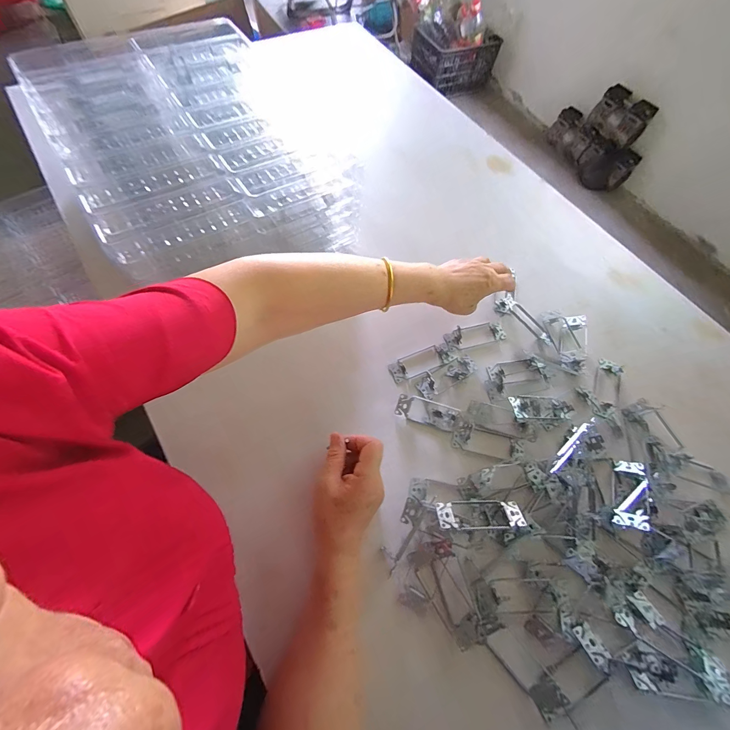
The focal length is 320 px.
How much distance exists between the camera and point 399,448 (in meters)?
0.465

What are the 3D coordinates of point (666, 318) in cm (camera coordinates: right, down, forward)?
(57.5, -8.8, 61.7)

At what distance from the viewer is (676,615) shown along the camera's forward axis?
0.403 metres

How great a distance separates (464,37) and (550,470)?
2.633 m

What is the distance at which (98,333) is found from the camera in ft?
0.703

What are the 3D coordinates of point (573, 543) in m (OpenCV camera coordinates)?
(0.263, 0.224, 0.407)

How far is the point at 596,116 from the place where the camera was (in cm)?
180.1

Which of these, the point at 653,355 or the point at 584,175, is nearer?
the point at 653,355

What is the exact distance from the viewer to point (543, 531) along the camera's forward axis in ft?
1.349

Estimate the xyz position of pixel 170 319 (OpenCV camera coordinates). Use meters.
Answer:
(-0.150, -0.035, 0.250)

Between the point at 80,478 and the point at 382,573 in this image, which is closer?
the point at 80,478

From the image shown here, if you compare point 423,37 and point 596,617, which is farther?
point 423,37

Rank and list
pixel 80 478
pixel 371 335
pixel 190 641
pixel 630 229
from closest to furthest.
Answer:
1. pixel 80 478
2. pixel 190 641
3. pixel 371 335
4. pixel 630 229

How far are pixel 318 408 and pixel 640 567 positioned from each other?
46.9 cm

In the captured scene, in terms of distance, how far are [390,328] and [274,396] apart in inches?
8.36

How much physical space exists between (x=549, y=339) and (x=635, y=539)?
30.5 centimetres

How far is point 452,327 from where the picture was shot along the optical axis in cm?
54.8

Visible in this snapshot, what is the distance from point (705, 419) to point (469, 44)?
2.522m

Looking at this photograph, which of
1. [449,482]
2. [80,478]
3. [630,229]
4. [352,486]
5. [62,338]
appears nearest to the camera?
[62,338]

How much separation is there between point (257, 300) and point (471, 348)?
14.39 inches

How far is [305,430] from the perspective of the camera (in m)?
0.475

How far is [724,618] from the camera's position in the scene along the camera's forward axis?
1.304ft

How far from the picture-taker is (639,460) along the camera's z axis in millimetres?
469
